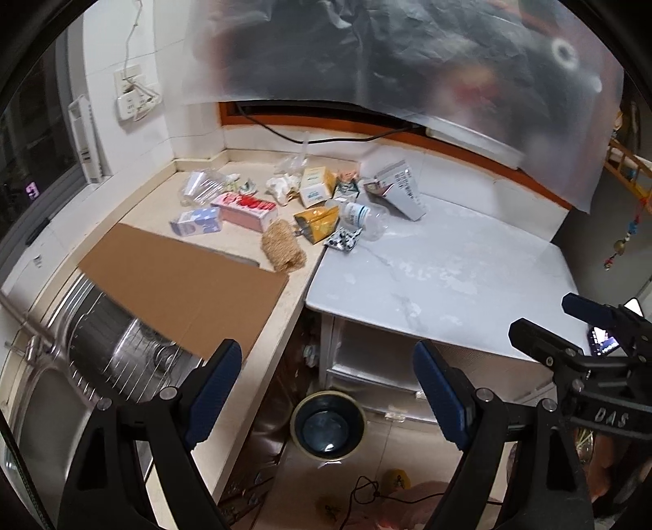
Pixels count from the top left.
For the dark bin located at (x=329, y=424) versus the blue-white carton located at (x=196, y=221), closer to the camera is the blue-white carton.
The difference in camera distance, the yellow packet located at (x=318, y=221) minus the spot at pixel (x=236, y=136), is -19.1cm.
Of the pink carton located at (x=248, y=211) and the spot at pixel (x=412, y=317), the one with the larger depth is the pink carton located at (x=248, y=211).
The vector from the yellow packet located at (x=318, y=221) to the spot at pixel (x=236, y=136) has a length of 43.2cm.
